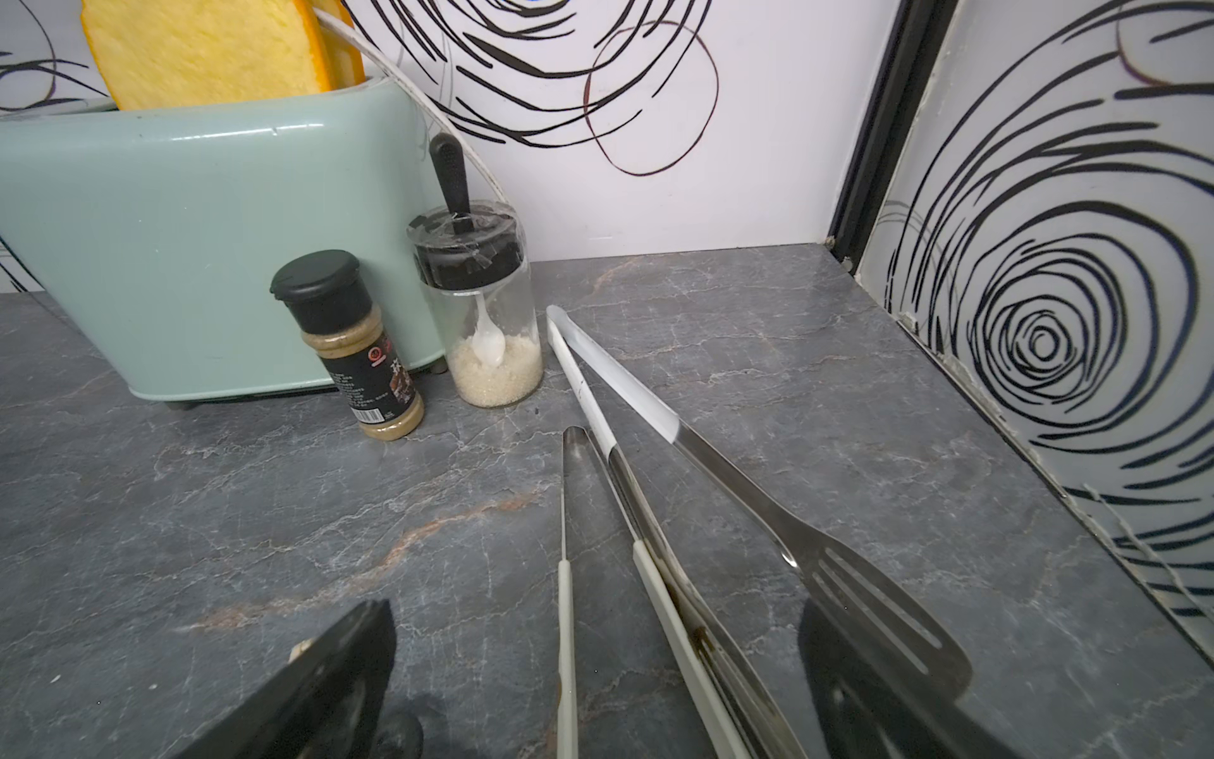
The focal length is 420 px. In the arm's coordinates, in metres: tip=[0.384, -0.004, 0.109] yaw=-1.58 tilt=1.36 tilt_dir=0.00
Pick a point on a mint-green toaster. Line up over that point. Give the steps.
Mint-green toaster: pixel (158, 209)
Going straight down, the gripper lands at: (610, 748)
Gap right in the picture ≈ -0.220 m
Gap up in the picture ≈ 0.172 m
Picture right, in the arm's axes = (cos(yaw), sin(yaw)) = (cos(-1.58), sin(-1.58)) = (-0.009, -1.000)
Picture up, in the arm's axes = (-sin(yaw), cos(yaw)) = (1.000, -0.009)
Move = gap right * picture right + gap up * picture up = -0.220 * (-0.009, -1.000) + 0.172 * (1.000, -0.009) = (0.174, 0.218) m
New position = tip + move = (0.384, -0.004) + (0.174, 0.218) = (0.558, 0.214) m
Distance to move = sqrt(0.174^2 + 0.218^2) = 0.279 m
Already lined up (within 0.02 m)? 0.279 >= 0.02, so no
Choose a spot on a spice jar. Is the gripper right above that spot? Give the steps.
Spice jar: pixel (318, 286)
Going straight down, the gripper lands at: (610, 748)
Gap right in the picture ≈ -0.134 m
Gap up in the picture ≈ 0.142 m
Picture right, in the arm's axes = (cos(yaw), sin(yaw)) = (cos(-1.58), sin(-1.58)) = (-0.009, -1.000)
Picture up, in the arm's axes = (-sin(yaw), cos(yaw)) = (1.000, -0.009)
Move = gap right * picture right + gap up * picture up = -0.134 * (-0.009, -1.000) + 0.142 * (1.000, -0.009) = (0.143, 0.133) m
New position = tip + move = (0.384, -0.004) + (0.143, 0.133) = (0.527, 0.129) m
Distance to move = sqrt(0.143^2 + 0.133^2) = 0.195 m
Lined up (within 0.02 m)? 0.195 >= 0.02, so no
